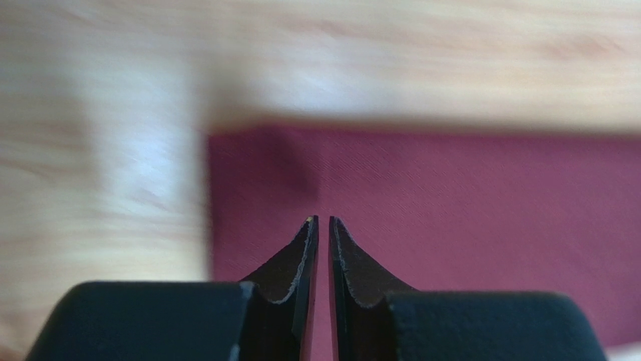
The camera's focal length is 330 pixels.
Relative to the camera, pixel x=204, y=147 sits at a depth of six inches.
Pixel x=183, y=161 lies at roughly six inches from the camera.
From the lens, pixel x=97, y=86 is about five inches away.
The 3D distance between pixel x=183, y=161 and pixel x=552, y=320 comes to six inches.
The range offset of pixel x=138, y=237 beyond pixel x=552, y=320 is five inches.
The camera sees pixel x=41, y=308 at a depth of six inches.
Seen from the camera, pixel x=33, y=211 lies at a depth of five inches.
